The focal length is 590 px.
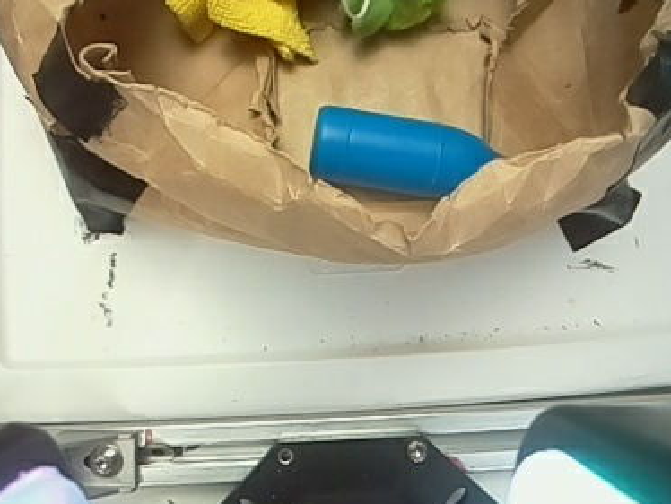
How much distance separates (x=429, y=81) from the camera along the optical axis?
0.295 m

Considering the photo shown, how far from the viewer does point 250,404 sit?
0.928 ft

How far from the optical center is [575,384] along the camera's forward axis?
29.3cm

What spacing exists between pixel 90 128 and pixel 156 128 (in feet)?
0.082

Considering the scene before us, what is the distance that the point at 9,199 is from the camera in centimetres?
28.5

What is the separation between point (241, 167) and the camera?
0.534 ft

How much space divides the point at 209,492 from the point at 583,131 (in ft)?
0.836

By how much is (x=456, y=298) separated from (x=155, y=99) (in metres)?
0.185

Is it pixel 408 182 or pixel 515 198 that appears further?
pixel 408 182

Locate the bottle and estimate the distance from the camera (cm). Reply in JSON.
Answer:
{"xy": [395, 151], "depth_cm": 26.2}

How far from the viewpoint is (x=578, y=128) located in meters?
0.294

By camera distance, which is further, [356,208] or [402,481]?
[402,481]

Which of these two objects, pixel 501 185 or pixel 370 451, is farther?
pixel 370 451

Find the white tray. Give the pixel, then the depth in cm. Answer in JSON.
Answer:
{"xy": [357, 325], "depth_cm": 29.0}

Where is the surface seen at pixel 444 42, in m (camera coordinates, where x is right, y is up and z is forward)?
(0.054, 0.104, 0.296)

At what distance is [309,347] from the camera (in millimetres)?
287

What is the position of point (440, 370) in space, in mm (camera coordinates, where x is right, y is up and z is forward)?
(51, -57, 290)

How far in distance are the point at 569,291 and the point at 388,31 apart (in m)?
0.156

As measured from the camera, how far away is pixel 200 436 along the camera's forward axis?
27.9cm
